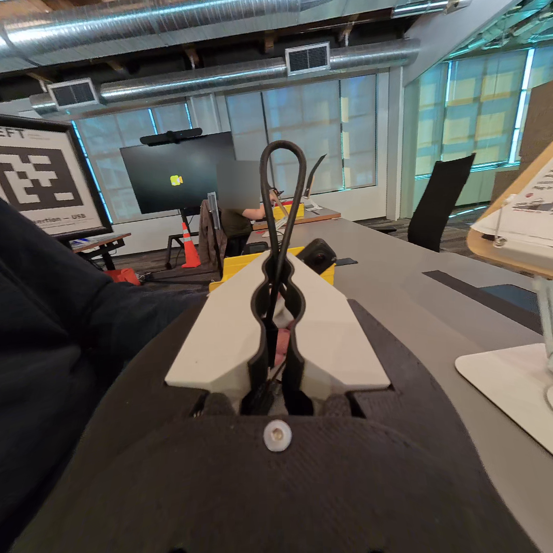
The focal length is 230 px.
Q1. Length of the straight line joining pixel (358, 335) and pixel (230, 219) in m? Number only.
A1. 2.32

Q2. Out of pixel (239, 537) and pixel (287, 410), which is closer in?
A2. pixel (239, 537)

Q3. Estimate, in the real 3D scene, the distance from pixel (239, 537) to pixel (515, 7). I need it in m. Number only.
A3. 5.48

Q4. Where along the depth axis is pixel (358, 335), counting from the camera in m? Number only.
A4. 0.08

